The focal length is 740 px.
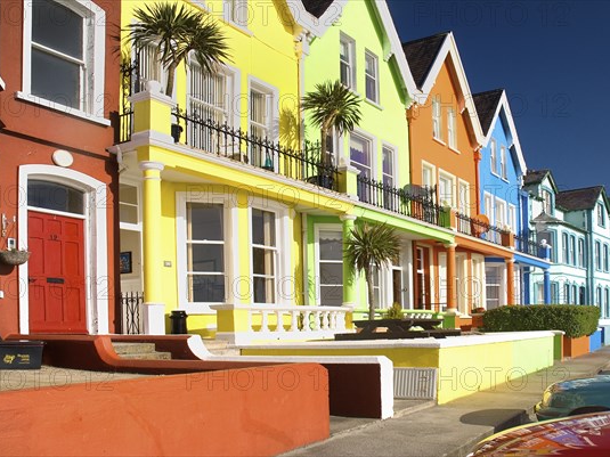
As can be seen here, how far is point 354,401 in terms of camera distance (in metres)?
9.06

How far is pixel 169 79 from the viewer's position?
13.2m

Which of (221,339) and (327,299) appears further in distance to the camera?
(327,299)

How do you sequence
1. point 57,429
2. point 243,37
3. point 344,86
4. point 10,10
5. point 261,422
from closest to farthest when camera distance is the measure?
point 57,429, point 261,422, point 10,10, point 243,37, point 344,86

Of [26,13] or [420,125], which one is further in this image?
[420,125]

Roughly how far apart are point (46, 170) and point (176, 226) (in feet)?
10.5

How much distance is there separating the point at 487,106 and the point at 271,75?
17.4 metres

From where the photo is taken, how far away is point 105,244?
1269cm

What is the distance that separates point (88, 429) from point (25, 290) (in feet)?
21.7

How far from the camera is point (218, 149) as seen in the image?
13953mm

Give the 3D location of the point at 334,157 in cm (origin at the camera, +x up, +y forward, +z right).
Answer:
(186, 1937, 78)

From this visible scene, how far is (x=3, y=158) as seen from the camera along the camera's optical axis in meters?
11.0

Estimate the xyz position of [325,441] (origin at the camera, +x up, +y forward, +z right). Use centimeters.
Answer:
(-223, 769, 21)

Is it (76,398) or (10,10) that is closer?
(76,398)

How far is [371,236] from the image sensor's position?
17235 mm

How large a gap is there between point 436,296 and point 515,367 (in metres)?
10.1

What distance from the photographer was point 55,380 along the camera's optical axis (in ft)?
27.5

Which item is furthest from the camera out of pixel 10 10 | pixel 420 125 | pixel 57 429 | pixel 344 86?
pixel 420 125

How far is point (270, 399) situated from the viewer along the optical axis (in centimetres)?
713

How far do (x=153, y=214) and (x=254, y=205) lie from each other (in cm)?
416

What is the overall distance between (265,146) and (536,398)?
7.09m

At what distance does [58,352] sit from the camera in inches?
396

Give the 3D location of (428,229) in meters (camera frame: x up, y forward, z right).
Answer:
(-0.03, 21.91, 3.66)
